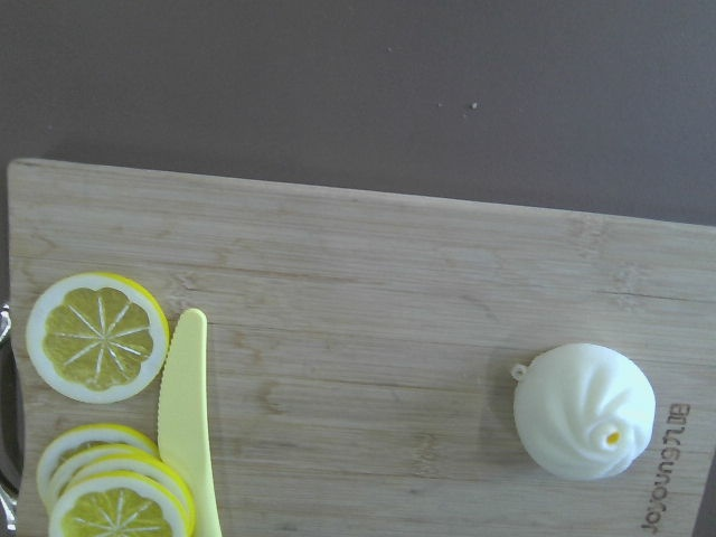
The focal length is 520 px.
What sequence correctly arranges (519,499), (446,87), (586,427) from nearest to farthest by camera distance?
(586,427) → (446,87) → (519,499)

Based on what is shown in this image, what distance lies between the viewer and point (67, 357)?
0.725 feet

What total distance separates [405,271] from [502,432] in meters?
0.090

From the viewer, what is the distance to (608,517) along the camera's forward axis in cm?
25.5

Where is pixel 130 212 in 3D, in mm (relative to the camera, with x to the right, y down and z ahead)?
(-94, -25, 215)

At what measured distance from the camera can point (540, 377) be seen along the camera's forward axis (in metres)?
0.220

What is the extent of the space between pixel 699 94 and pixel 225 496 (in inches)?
11.20

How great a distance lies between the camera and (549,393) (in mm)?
214

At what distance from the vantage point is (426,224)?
22.4 centimetres

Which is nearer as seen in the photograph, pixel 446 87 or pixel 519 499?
pixel 446 87

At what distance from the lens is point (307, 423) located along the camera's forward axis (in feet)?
0.778

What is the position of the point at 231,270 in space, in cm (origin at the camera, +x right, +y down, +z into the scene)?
(-5.4, -0.1, 22.2)

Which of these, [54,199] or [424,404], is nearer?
[54,199]

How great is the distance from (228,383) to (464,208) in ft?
0.423

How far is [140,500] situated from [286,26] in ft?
0.694

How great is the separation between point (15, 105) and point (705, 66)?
11.96 inches

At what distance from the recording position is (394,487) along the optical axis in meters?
0.246

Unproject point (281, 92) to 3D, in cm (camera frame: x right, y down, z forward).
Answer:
(-3.3, -7.8, 22.6)

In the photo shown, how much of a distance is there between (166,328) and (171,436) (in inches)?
1.91

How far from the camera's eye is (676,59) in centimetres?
23.2

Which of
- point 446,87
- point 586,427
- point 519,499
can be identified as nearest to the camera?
point 586,427

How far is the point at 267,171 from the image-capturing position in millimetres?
231

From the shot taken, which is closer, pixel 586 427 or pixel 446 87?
pixel 586 427
